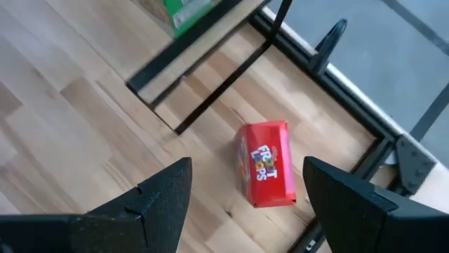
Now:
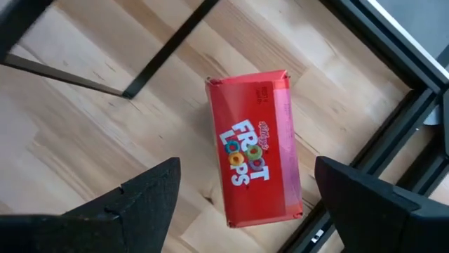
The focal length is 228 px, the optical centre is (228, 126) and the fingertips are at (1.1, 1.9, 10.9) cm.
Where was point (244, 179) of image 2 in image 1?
[263, 177]
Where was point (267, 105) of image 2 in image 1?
[276, 138]
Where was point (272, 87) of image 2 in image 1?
[279, 129]
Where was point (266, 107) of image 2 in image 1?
[276, 139]
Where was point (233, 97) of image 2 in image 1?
[258, 133]
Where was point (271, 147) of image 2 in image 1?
[278, 159]
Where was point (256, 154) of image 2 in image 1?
[270, 163]
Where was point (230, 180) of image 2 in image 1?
[256, 177]
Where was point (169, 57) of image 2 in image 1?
[206, 109]
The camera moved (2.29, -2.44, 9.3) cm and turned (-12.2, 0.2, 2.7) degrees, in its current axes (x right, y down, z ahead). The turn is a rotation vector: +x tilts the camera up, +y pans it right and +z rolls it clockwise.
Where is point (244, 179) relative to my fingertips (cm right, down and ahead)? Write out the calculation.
In image 1: (263, 177)
Lens distortion: small
Without the rotation = (263, 177) rotated by (12.2, -0.2, -2.7) degrees = (263, 126)
Parallax in y = 126 − 179 = -53 px
Pixels from centre = 126 − 126 = 0 px
Depth = (focal length × move down − pixels from centre × move ahead) / parallax = (228 × (-2.44) − 0 × 9.3) / (-53) = (-556.32 − 0) / (-53) = -556.32 / (-53) = 10.5 cm
Right of the camera = (x − centre x) × depth / focal length = (244 − 228) × 10.5 / 228 = 0.7 cm
Down from the camera = (y − centre y) × depth / focal length = (179 − 126) × 10.5 / 228 = 2.4 cm
Offset = (right, down, depth) − fingertips = (0.7, 2.4, 10.5) − (1.1, 1.9, 10.9) = (-0.4, 0.5, -0.4) cm
Would the fingertips close on that exact spot? yes
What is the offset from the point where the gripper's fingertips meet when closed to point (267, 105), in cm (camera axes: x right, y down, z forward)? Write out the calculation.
In image 1: (276, 138)
Lens distortion: small
Without the rotation = (276, 138) rotated by (12.2, -0.2, -2.7) degrees = (275, 87)
Parallax in y = 87 − 105 = -18 px
Pixels from centre = 87 − 126 = -39 px
Depth = (focal length × move down − pixels from centre × move ahead) / parallax = (228 × (-2.44) − (-39) × 9.3) / (-18) = (-556.32 − (-362.7)) / (-18) = -193.62 / (-18) = 10.8 cm
Right of the camera = (x − centre x) × depth / focal length = (267 − 228) × 10.8 / 228 = 1.8 cm
Down from the camera = (y − centre y) × depth / focal length = (105 − 126) × 10.8 / 228 = -1.0 cm
Offset = (right, down, depth) − fingertips = (1.8, -1.0, 10.8) − (1.1, 1.9, 10.9) = (0.7, -2.9, -0.1) cm
Would the fingertips close on that exact spot? no
